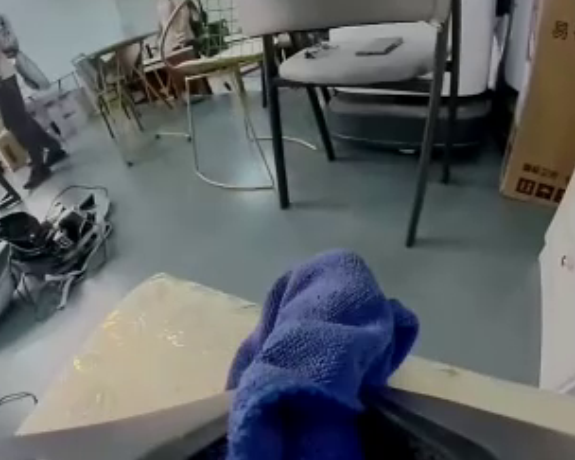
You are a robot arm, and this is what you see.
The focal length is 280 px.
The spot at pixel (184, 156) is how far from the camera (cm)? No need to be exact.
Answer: 155cm
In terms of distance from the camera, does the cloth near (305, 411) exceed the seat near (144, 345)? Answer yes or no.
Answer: no
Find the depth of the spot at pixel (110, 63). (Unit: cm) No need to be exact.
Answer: 218cm
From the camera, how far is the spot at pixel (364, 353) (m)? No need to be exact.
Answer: 0.09m
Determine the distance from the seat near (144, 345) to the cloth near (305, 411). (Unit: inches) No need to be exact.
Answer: 5in
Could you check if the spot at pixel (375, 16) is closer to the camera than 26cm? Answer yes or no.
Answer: no
